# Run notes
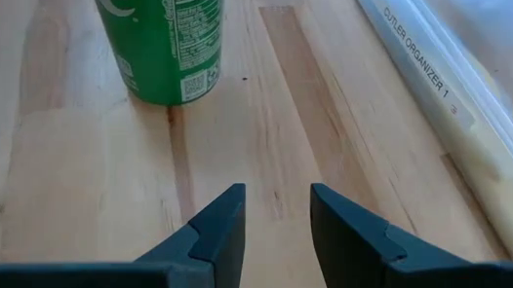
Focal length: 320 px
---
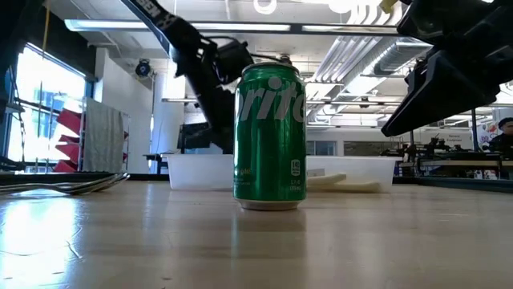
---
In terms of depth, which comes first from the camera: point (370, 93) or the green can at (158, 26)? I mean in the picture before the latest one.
the green can at (158, 26)
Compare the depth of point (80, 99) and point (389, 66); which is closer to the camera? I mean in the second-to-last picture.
point (80, 99)
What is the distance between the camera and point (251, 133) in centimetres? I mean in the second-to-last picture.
20.5cm
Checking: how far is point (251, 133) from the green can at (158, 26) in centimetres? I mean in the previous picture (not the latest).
8.8cm
